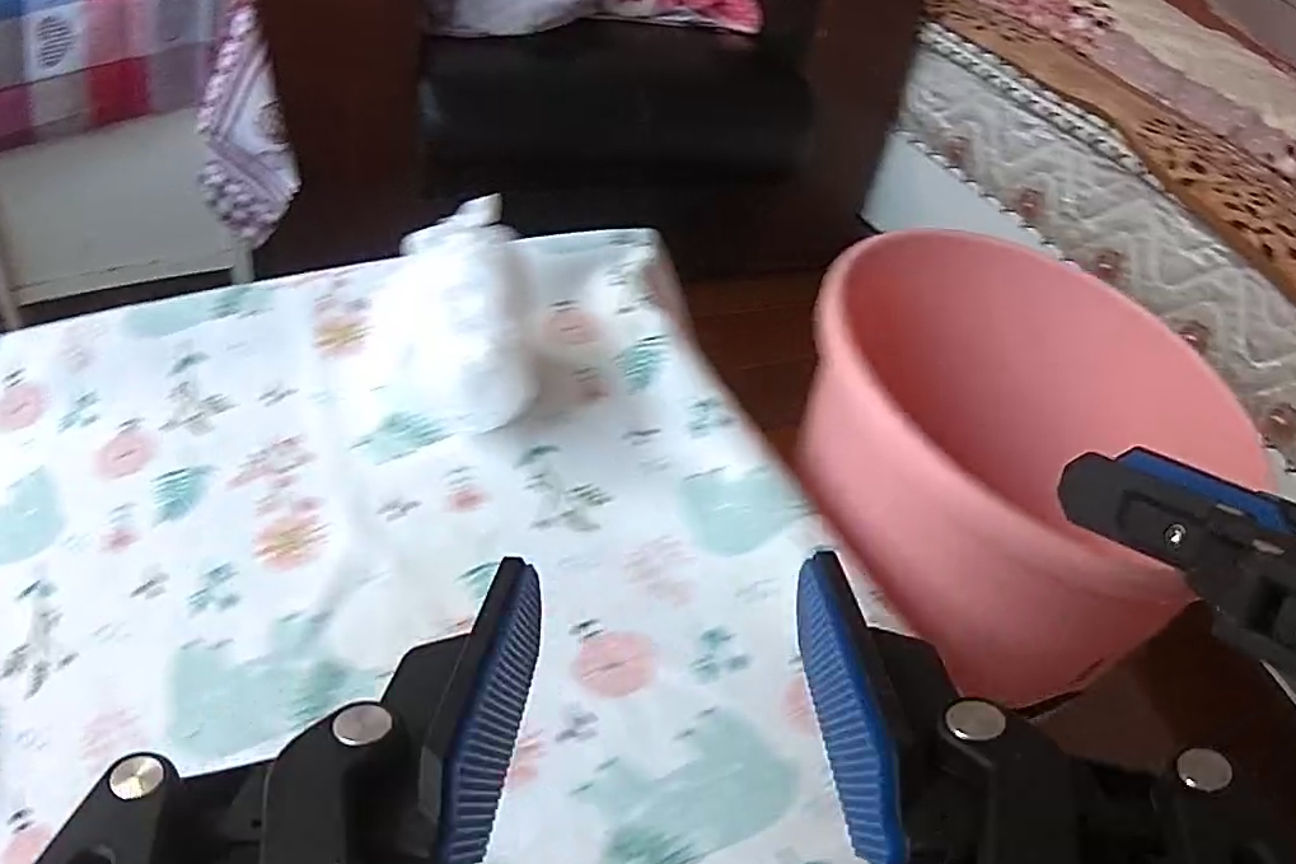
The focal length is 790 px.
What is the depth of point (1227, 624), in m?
0.12
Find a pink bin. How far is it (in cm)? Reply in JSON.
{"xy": [981, 363], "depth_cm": 41.7}
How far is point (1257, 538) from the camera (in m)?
0.12
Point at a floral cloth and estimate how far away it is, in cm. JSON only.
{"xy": [174, 529], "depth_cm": 21.2}
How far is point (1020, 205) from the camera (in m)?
1.02
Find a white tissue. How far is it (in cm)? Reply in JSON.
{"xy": [450, 323], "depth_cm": 24.6}
